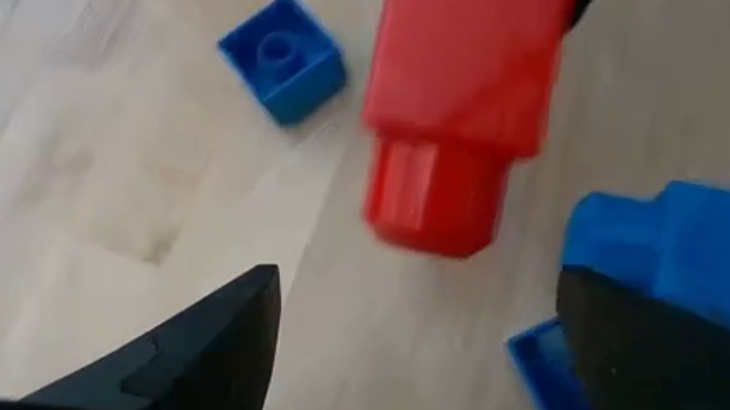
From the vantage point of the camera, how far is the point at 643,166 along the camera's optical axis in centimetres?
16.9

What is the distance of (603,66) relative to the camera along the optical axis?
0.597ft

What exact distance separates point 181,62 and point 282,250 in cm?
9.0

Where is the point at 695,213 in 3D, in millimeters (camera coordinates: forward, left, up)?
(133, -82, -2)

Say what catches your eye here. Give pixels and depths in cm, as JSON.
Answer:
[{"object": "red block", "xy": [462, 81], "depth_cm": 9.4}]

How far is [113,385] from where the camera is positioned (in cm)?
6.2

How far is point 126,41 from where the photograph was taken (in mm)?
222

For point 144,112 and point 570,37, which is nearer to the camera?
point 570,37

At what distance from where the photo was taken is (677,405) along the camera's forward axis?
2.78 inches

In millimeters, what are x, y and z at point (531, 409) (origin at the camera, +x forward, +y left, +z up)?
(154, -47, -58)

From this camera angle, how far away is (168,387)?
0.204 feet

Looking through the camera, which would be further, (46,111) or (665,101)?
(46,111)

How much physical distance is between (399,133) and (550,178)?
3.72 inches

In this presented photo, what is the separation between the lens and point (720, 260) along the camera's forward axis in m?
0.129

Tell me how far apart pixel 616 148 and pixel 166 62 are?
17.0cm

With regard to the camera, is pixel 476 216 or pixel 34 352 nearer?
pixel 476 216

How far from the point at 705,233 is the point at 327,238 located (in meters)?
0.108

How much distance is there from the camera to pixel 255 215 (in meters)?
0.188
